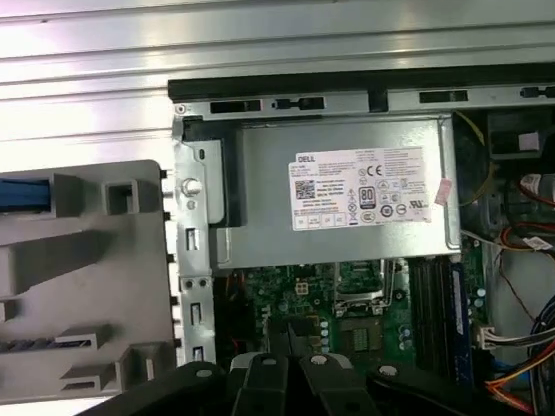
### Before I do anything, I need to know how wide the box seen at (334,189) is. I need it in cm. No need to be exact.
About 8 cm.

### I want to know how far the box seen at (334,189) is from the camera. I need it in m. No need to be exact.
About 0.22 m.

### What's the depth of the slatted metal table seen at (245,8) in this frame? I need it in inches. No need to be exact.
About 15 in.

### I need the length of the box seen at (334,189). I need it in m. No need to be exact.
About 0.11 m.

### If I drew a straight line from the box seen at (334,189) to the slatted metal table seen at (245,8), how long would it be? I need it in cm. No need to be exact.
About 25 cm.

